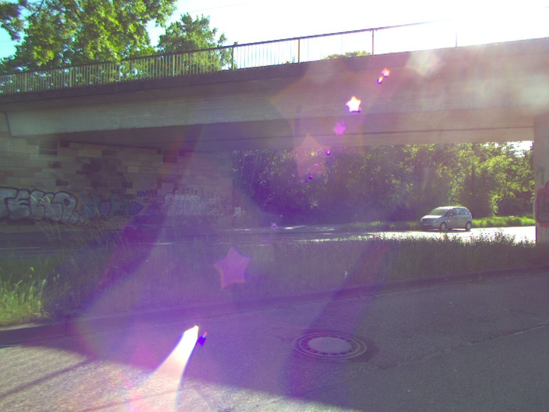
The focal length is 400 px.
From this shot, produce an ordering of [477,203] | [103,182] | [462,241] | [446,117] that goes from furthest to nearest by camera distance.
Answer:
[477,203] → [103,182] → [446,117] → [462,241]

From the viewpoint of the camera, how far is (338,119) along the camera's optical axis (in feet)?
50.5

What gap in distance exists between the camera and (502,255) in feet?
28.4

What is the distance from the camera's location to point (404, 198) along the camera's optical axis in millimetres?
36808

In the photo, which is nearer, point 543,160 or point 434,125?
point 543,160

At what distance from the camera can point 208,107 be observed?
52.3ft

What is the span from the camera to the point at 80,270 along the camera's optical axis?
6.59 metres

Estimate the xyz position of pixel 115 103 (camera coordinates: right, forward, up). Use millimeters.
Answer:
(-6800, 17349, 4221)

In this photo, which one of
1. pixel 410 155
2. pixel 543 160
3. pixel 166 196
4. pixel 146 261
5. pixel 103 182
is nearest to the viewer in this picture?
pixel 146 261

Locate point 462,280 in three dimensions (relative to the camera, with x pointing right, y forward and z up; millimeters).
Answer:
(3518, 7315, -1326)

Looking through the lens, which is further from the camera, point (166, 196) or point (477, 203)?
point (477, 203)

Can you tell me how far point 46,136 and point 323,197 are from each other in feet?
69.6

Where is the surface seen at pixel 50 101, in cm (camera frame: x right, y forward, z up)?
(-995, 1808, 445)

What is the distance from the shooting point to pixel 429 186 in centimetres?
3700

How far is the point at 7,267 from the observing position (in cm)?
645

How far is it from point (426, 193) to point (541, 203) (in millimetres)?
28149

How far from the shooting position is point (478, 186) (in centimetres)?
4326

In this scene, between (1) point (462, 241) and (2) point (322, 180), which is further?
(2) point (322, 180)

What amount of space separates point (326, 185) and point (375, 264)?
28170 mm

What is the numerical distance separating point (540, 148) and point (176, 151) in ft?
58.9

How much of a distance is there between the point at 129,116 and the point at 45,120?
4.60 m

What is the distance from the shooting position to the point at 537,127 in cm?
1320

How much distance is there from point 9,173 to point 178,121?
31.2 feet
